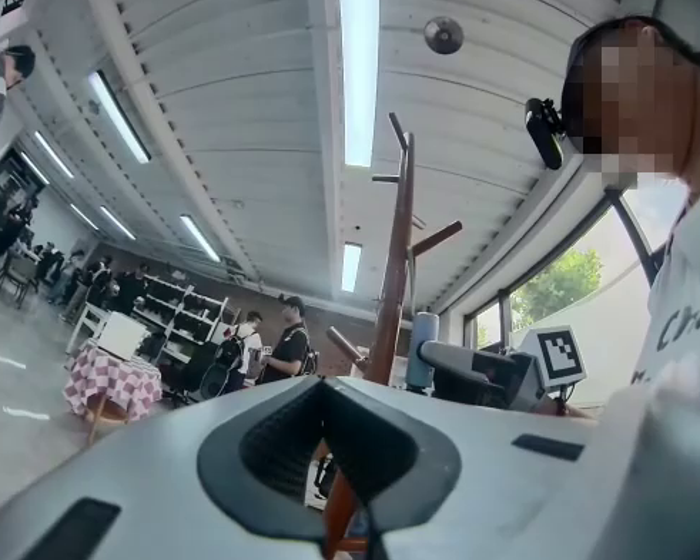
**Question:** Please determine how far apart the surface at 247,289 and the stand at pixel 401,264 are.
**Answer:** ~15.8ft

**Question:** If I'm looking through this camera, how far away is the stand at pixel 401,264?
**Answer:** ~1.1ft

**Question:** Is the surface at 244,190 more remote from the camera than the surface at 136,255? Reply YES or NO.
**Answer:** NO

**Question:** Check whether the distance from the camera to the surface at 282,278 is below 6ft. Reply YES or NO.
**Answer:** NO

